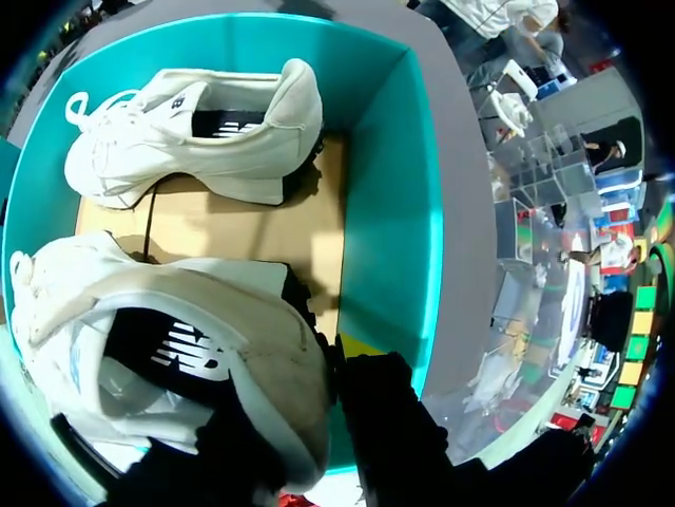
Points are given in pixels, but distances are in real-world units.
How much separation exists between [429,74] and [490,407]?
246.5 centimetres

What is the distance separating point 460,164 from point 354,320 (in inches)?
11.63

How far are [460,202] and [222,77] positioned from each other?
0.330 m

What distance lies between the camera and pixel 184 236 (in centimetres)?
18.7

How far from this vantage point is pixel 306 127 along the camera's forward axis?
0.128 metres

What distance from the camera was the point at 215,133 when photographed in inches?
6.10

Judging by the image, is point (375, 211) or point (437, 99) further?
point (437, 99)

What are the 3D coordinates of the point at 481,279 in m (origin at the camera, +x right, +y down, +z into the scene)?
(0.240, 0.042, 0.294)

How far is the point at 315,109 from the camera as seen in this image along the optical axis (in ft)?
0.403

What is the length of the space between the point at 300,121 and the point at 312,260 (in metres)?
0.133

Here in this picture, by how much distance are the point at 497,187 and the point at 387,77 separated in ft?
5.541

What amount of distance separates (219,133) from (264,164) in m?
0.064

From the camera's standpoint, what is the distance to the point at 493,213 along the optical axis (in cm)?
31.0

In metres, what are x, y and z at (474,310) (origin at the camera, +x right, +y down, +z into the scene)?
(0.224, 0.089, 0.287)

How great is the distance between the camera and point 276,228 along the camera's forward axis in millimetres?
213

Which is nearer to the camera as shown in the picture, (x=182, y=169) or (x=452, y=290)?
(x=182, y=169)

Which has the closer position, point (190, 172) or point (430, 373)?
point (190, 172)

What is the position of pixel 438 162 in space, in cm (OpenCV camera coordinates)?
(6.0, -5.0, 10.6)

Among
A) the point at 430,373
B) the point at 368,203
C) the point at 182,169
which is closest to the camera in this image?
the point at 182,169

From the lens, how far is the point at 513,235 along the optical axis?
1.069 m

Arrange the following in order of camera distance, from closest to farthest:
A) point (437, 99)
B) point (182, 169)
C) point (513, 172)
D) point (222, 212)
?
point (182, 169)
point (222, 212)
point (437, 99)
point (513, 172)

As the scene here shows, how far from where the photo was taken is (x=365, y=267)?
0.174 metres

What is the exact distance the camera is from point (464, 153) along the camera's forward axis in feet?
0.981
